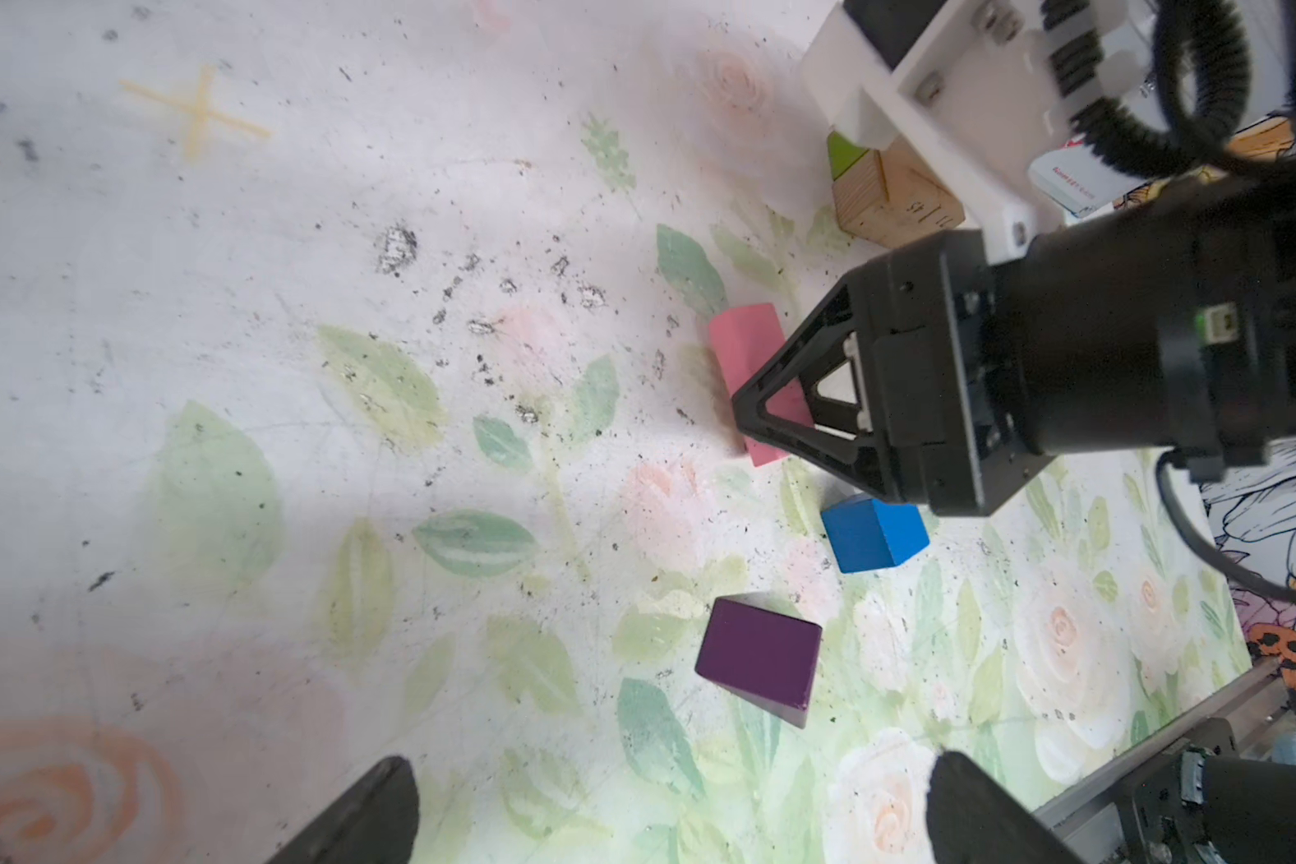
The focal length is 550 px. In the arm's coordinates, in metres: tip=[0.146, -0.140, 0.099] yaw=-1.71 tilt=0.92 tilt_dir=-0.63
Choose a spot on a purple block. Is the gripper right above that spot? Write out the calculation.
Purple block: at (756, 657)
Spot straight below the gripper: (512, 738)
Gap right in the image ≈ 0.084 m
Gap up in the image ≈ 0.021 m
Image right, in the arm's axes = (cos(yaw), sin(yaw)) = (cos(-1.71), sin(-1.71)) = (-0.139, -0.990)
Image up, in the arm's axes = (-sin(yaw), cos(yaw)) = (0.990, -0.139)
Move = gap right × image right + gap up × image up = 0.084 × (-0.139, -0.990) + 0.021 × (0.990, -0.139) = (0.009, -0.086) m
Goal = tip + move = (0.146, -0.140) + (0.009, -0.086) = (0.155, -0.226) m
Length of the move = √(0.009² + (-0.086)²) = 0.086 m
Lined up (within 0.02 m)? 0.086 ≥ 0.02, so no
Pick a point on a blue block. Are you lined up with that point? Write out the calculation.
Blue block: at (872, 534)
Spot straight below the gripper: (512, 738)
Gap right in the image ≈ 0.144 m
Gap up in the image ≈ 0.069 m
Image right, in the arm's axes = (cos(yaw), sin(yaw)) = (cos(-1.71), sin(-1.71)) = (-0.139, -0.990)
Image up, in the arm's axes = (-sin(yaw), cos(yaw)) = (0.990, -0.139)
Move = gap right × image right + gap up × image up = 0.144 × (-0.139, -0.990) + 0.069 × (0.990, -0.139) = (0.048, -0.152) m
Goal = tip + move = (0.146, -0.140) + (0.048, -0.152) = (0.194, -0.292) m
Length of the move = √(0.048² + (-0.152)²) = 0.159 m
Lined up (within 0.02 m)? 0.159 ≥ 0.02, so no
